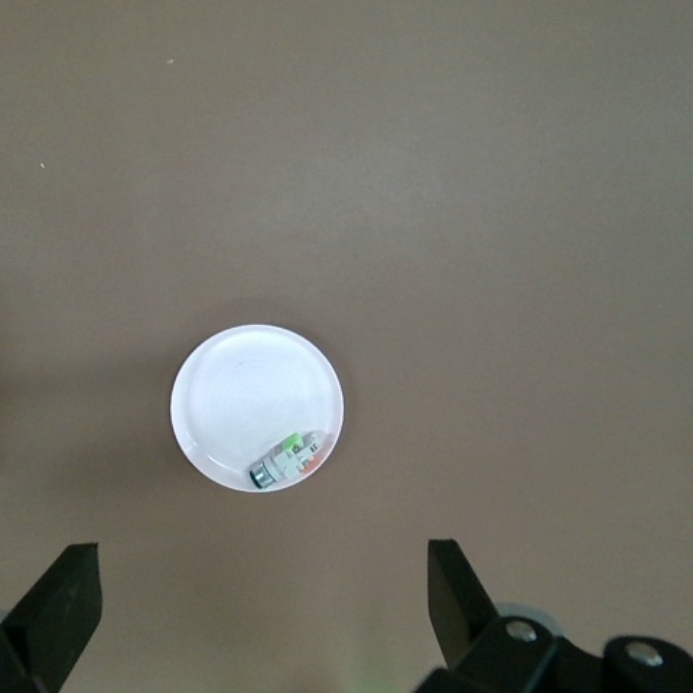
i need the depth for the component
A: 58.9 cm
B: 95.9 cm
A: 58.9 cm

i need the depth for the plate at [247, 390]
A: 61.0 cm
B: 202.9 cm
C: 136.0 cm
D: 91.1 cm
A: 61.0 cm

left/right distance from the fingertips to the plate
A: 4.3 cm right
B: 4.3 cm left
B: 4.3 cm left

